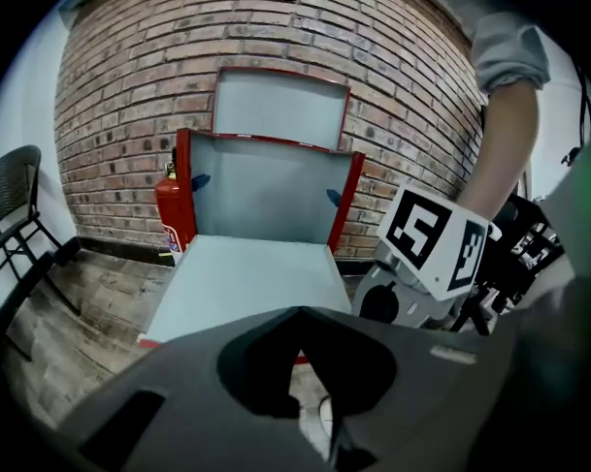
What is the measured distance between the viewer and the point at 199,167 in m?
0.28

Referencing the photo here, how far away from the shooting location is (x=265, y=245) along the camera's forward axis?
12.15 inches

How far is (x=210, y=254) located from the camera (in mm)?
262

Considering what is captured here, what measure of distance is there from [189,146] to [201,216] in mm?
166

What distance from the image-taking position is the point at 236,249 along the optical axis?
285 millimetres

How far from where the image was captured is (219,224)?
18.20 inches

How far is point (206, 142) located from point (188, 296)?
0.32 metres

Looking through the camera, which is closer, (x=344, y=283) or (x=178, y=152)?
(x=178, y=152)

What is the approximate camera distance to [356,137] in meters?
0.39

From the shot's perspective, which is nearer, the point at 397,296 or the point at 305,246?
the point at 397,296

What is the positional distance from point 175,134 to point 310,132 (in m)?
0.40

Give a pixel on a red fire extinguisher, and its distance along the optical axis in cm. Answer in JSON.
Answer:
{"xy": [169, 213], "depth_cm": 29.1}

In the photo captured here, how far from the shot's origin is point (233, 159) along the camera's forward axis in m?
0.36

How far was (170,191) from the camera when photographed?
0.27 metres

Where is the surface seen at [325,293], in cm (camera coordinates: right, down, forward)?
(5.3, 10.1, 24.6)

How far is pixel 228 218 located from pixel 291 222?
21.1 centimetres

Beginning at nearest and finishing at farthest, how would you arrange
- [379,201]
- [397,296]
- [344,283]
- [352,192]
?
[397,296] → [352,192] → [379,201] → [344,283]

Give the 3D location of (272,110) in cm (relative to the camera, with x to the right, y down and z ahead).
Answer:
(-6.3, -34.7, 32.6)
